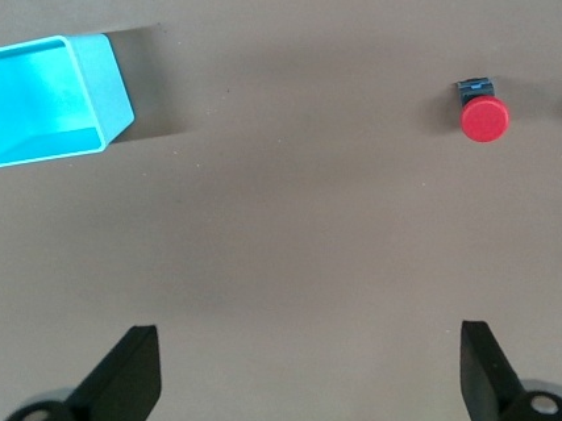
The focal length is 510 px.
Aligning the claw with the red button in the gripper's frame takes 0.122m right and 0.061m up.
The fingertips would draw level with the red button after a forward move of 0.246m.
